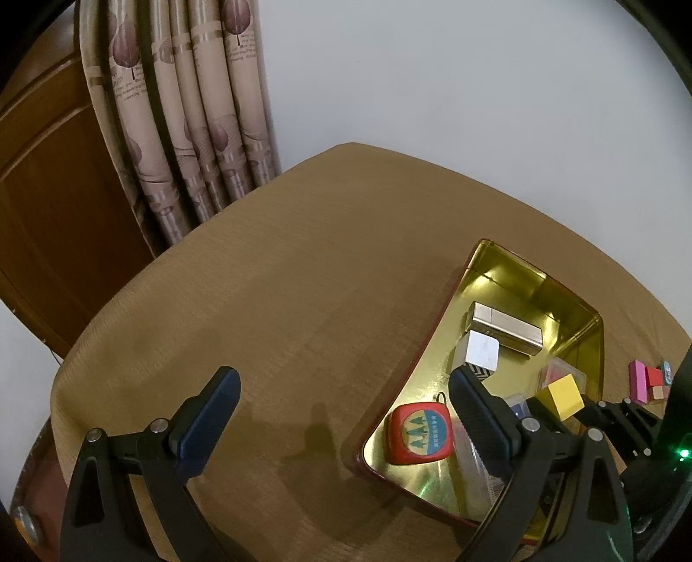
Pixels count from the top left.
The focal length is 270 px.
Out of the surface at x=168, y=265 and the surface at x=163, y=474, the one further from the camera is the surface at x=168, y=265.
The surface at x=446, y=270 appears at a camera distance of 0.28 m.
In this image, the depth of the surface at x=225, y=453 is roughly 0.16 m.
